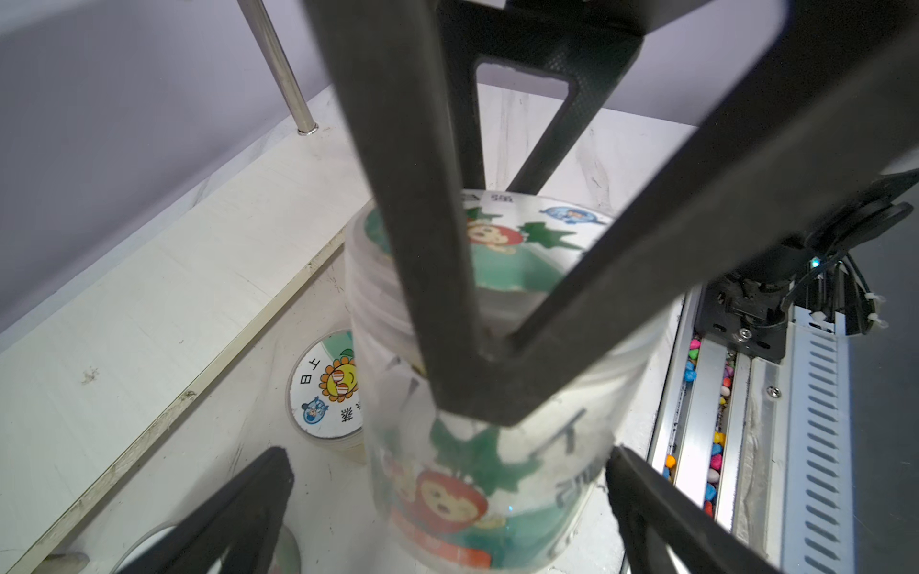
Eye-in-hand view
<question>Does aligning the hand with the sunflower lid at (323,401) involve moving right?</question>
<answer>No.</answer>
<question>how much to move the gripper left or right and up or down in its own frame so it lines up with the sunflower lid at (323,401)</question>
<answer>Left: 9.2 centimeters / down: 8.9 centimeters.</answer>
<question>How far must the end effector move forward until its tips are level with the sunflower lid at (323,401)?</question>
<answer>~11.0 centimeters.</answer>
